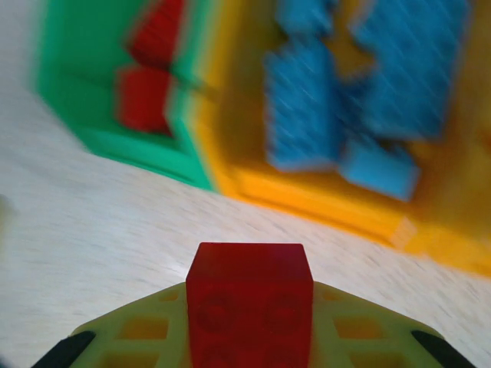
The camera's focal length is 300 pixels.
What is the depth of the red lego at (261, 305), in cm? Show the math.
Real size ≈ 2.6 cm
Endpoints: (188, 305), (311, 305)
Size in pixels = 311 − 188 = 123 px
Distance = focal length × real size / size in pixels = 300 × 2.6 / 123 = 6.3 cm
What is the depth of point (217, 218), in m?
0.230
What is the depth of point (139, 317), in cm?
6.8
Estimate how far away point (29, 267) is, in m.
0.324
